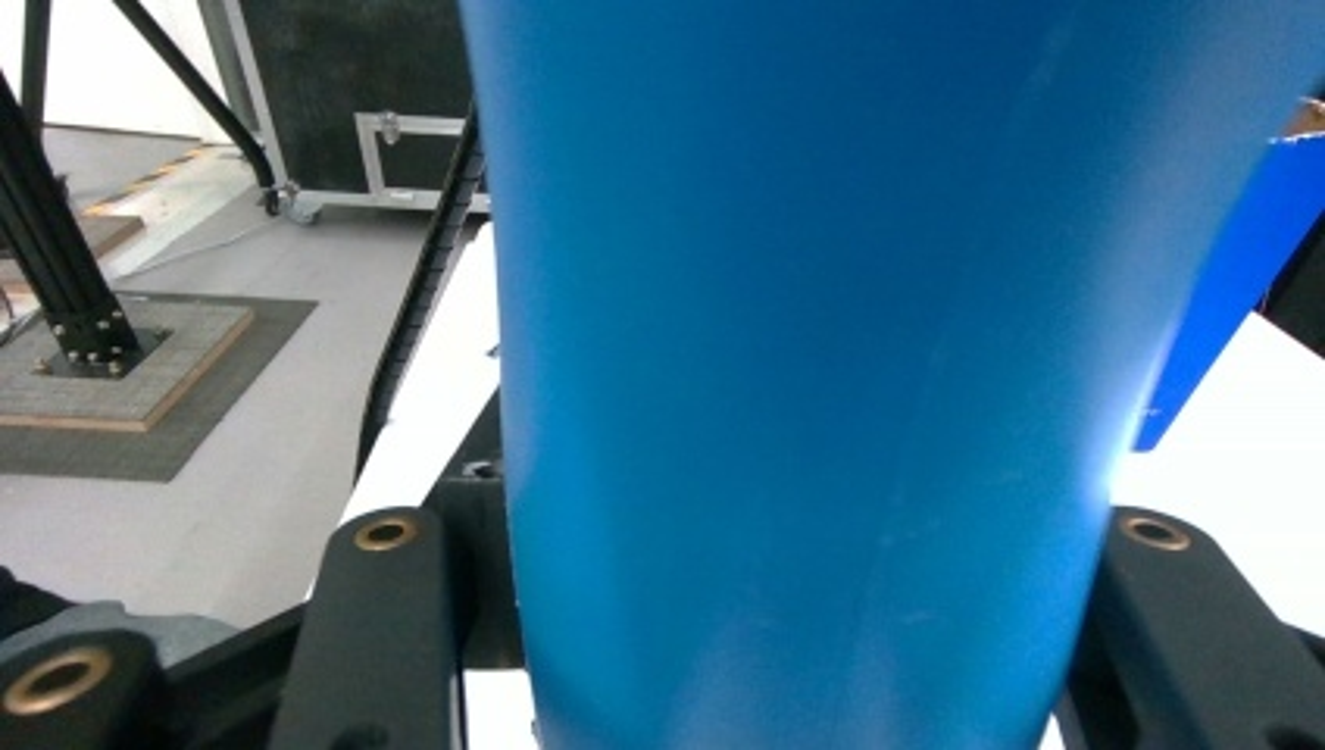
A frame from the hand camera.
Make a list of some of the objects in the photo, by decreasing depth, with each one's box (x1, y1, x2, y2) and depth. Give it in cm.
1. black metal stand: [116, 0, 278, 216]; 194.8 cm
2. black metal stand: [0, 75, 141, 375]; 140.4 cm
3. gray floor mat: [0, 294, 316, 481]; 129.5 cm

